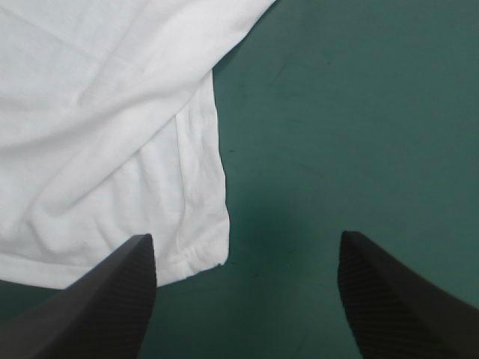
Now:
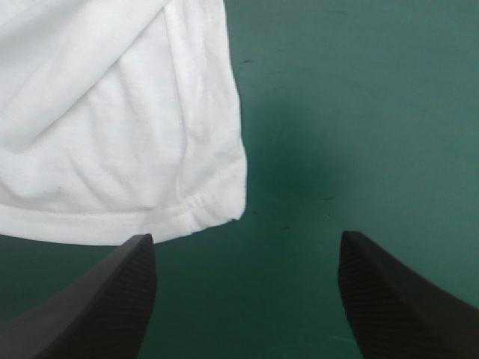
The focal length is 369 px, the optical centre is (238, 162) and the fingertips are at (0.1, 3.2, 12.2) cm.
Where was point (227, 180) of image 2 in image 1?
[215, 235]
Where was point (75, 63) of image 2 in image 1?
[108, 150]
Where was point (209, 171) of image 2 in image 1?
[201, 228]
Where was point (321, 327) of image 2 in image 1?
out of view
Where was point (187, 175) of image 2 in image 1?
[185, 231]
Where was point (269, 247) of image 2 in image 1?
[245, 290]
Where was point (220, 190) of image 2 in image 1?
[209, 242]
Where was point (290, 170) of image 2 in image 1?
[261, 229]
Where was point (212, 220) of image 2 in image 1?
[202, 265]
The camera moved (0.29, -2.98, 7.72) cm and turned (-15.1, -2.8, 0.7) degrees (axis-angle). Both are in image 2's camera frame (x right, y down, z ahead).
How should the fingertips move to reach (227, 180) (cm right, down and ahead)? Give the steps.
Match in image 1: (215, 235)
Lens distortion: small
Corrected for the turn = (215, 235) rotated by (15.1, 2.8, -0.7) degrees = (234, 137)
Shift in y = 137 - 180 = -43 px
Pixels from centre = 137 - 162 = -25 px
Depth = (focal length * move down - pixels from centre * move ahead) / shift = (369 * (-2.98) - (-25) * 7.72) / (-43) = (-1099.62 - (-193)) / (-43) = -906.62 / (-43) = 21.1 cm
Right of the camera = (x - centre x) * depth / focal length = (227 - 238) * 21.1 / 369 = -0.6 cm
Down from the camera = (y - centre y) * depth / focal length = (180 - 162) * 21.1 / 369 = 1.0 cm
Offset = (right, down, depth) - fingertips = (-0.6, 1.0, 21.1) - (0.1, 3.2, 12.2) = (-0.7, -2.2, 8.9) cm
If I closed now, would that point be between the fingertips? no
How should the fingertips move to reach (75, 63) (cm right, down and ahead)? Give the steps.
Match in image 1: (108, 150)
Lens distortion: small
Corrected for the turn = (108, 150) rotated by (15.1, 2.8, -0.7) degrees = (122, 52)
Shift in x = 122 - 75 = 47 px
Pixels from centre = 122 - 238 = -116 px
Depth = (focal length * move right - pixels from centre * move ahead) / shift = (369 * 0.29 - (-116) * 7.72) / 47 = (107.01 - (-895.52)) / 47 = 1002.53 / 47 = 21.3 cm
Right of the camera = (x - centre x) * depth / focal length = (75 - 238) * 21.3 / 369 = -9.4 cm
Down from the camera = (y - centre y) * depth / focal length = (63 - 162) * 21.3 / 369 = -5.7 cm
Offset = (right, down, depth) - fingertips = (-9.4, -5.7, 21.3) - (0.1, 3.2, 12.2) = (-9.5, -8.9, 9.1) cm
If I closed now, would that point be between the fingertips? no
